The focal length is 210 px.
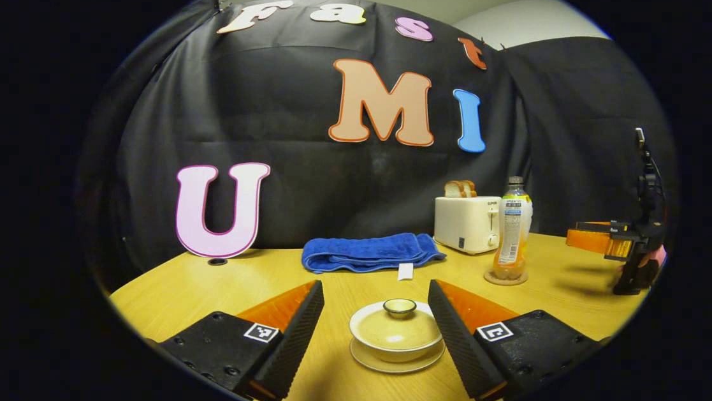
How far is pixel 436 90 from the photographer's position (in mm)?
624

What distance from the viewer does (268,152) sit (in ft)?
1.70

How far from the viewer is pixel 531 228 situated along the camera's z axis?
0.77 meters

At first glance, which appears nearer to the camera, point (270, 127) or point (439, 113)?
point (270, 127)

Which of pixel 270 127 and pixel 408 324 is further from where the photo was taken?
pixel 270 127

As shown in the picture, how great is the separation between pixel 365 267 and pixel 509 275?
28.6 cm

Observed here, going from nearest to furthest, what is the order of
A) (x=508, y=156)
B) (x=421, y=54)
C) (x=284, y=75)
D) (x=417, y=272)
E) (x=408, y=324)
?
(x=408, y=324) < (x=417, y=272) < (x=284, y=75) < (x=421, y=54) < (x=508, y=156)

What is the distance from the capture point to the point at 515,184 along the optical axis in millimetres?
244

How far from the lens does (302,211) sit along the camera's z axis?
56.6cm

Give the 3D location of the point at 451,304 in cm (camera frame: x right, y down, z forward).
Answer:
(5.5, 7.2, 9.8)

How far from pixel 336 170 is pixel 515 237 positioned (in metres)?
0.48

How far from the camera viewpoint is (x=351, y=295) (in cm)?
29.9

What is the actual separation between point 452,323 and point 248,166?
22.85 inches

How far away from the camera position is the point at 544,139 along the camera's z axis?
0.67 meters

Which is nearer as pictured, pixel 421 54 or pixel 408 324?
pixel 408 324

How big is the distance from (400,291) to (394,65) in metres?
0.77

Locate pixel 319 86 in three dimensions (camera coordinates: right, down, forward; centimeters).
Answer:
(-11.9, -38.2, 51.4)

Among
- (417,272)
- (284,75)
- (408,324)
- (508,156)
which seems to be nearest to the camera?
(408,324)

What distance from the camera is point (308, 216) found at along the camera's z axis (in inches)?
22.52

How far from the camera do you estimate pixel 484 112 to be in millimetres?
700

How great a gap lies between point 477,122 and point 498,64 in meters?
0.62

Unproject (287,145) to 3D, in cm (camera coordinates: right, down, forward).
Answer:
(-19.2, -17.1, 52.7)

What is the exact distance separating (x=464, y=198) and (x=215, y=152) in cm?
69.9
